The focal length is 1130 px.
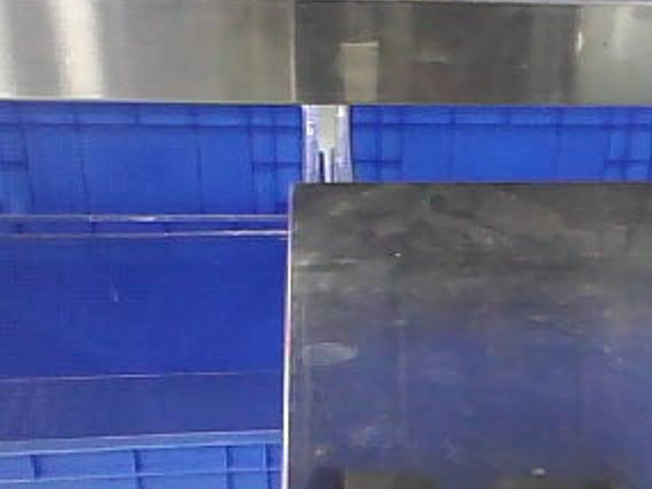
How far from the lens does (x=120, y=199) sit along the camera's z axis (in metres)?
1.406

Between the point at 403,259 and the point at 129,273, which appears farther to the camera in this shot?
the point at 129,273

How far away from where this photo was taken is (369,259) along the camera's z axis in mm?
548

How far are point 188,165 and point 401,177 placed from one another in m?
0.345

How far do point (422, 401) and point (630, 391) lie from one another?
86mm

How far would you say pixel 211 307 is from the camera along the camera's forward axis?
108.9 centimetres

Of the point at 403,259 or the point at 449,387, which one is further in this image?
the point at 403,259

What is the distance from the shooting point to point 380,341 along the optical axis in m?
0.483

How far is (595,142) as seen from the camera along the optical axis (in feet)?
3.811

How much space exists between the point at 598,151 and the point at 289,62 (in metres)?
0.660

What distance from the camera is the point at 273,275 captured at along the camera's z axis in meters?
1.078

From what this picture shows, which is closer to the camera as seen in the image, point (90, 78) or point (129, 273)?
point (90, 78)

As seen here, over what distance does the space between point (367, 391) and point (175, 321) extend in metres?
0.664

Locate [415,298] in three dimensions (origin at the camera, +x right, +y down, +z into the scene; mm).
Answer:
(40, 25, 515)

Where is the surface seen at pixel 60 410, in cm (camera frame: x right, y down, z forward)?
(-24.9, 15.7, 107.6)

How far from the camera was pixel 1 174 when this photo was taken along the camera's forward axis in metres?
1.382

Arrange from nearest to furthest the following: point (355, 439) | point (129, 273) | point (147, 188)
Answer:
point (355, 439), point (129, 273), point (147, 188)

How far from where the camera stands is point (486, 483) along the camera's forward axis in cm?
40.0

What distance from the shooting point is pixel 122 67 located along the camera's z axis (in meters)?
0.582

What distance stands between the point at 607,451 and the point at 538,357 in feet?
0.215

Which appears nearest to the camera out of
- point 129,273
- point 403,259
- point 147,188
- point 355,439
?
point 355,439

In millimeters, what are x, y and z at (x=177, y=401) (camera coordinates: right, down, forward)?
(-143, 151, 1084)
